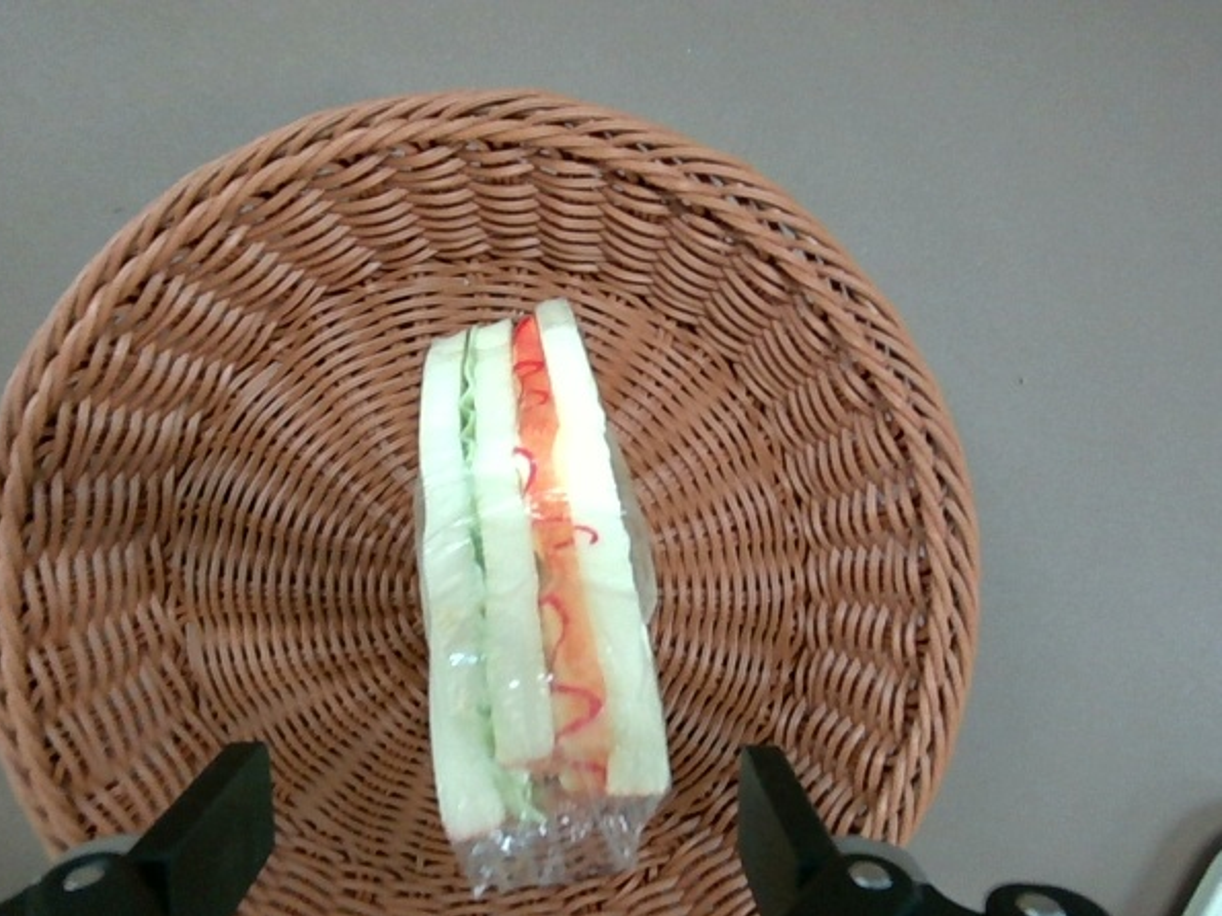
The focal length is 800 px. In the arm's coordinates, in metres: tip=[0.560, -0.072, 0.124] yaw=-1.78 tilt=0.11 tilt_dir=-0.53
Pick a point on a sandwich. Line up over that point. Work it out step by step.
Sandwich: pixel (535, 598)
Where the gripper would land: (511, 758)
Error right in the picture ~ 0.005 m
Error up in the picture ~ 0.033 m
Picture right, in the arm's axes = (cos(yaw), sin(yaw)) = (cos(-1.78), sin(-1.78)) = (-0.208, -0.978)
Picture up, in the arm's axes = (-sin(yaw), cos(yaw)) = (0.978, -0.208)
Move = error right * picture right + error up * picture up = 0.005 * (-0.208, -0.978) + 0.033 * (0.978, -0.208) = (0.031, -0.012) m
Goal = tip + move = (0.560, -0.072) + (0.031, -0.012) = (0.591, -0.084) m
Distance to move = sqrt(0.031**2 + (-0.012)**2) = 0.033 m
Already lined up (within 0.02 m)? 0.033 >= 0.02, so no
